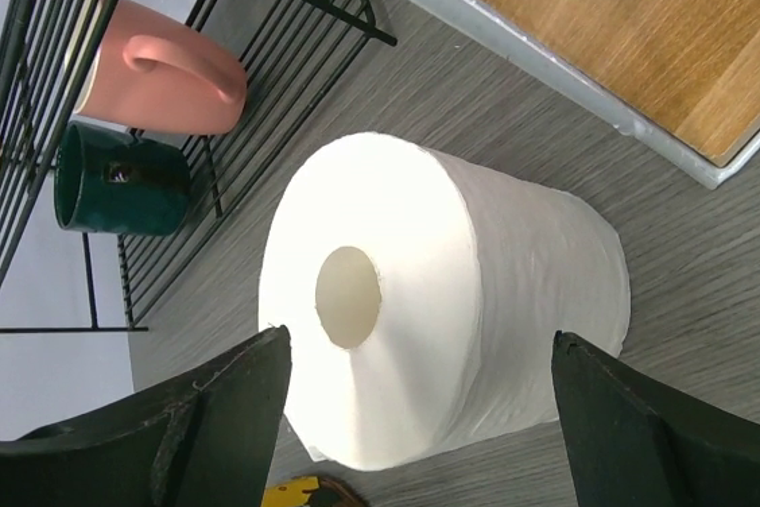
Counting pixel rows from the top of the image, which of the white roll seen at (423, 274) or the cup seen at (161, 76) has the higher row index? Answer in JSON.
Answer:
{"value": "the white roll"}
Reading across the image the way English is read, which one comes earlier, the white roll seen at (423, 274) or the cup seen at (161, 76)? Answer in JSON.
Answer:
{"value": "the cup"}
Taking image rows numbered from the top, is the row of the white roll seen at (423, 274) minus the row of the cup seen at (161, 76) positive or negative? Answer in JSON.
Answer:
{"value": "positive"}
If the image were rotated 90 degrees counterclockwise, would the cup seen at (161, 76) be above or below the white roll seen at (423, 274)? Answer in JSON.
Answer:
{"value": "below"}
Rebuilding this photo as paper cutout layers, should the white roll seen at (423, 274) be placed in front of the cup seen at (161, 76)? Answer in JSON.
Answer:
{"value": "yes"}
